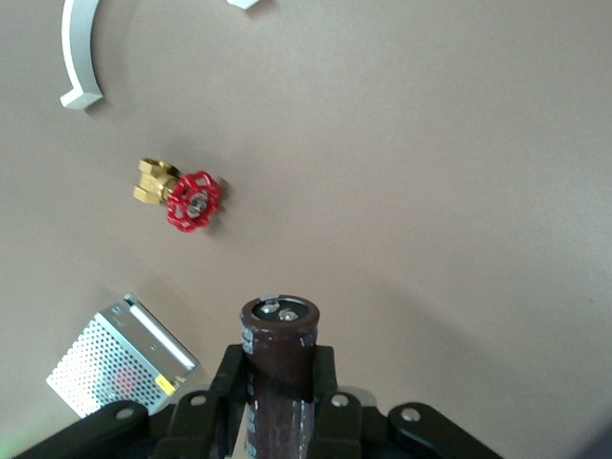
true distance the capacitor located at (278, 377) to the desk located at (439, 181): 215 millimetres
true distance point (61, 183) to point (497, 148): 389 millimetres
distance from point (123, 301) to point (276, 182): 195 millimetres
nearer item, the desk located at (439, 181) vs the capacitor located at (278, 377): The capacitor
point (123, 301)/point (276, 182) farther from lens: Point (123, 301)
